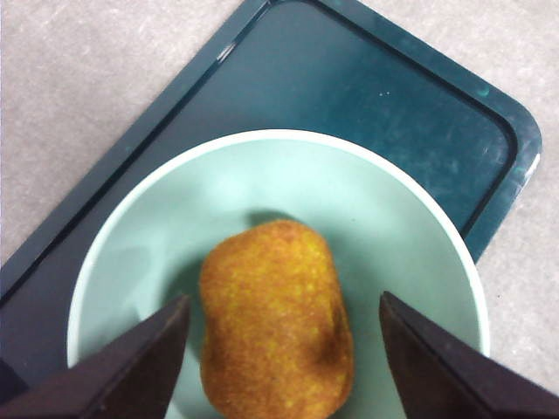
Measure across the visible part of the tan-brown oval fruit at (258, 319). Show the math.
Physical span ≈ 5.1 cm
Edge pixels: (206, 320), (348, 318)
Apparent span = √((348 − 206)² + (320 − 318)²) = 142 px
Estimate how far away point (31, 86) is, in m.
0.20
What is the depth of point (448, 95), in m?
0.20
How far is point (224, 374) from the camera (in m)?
0.13
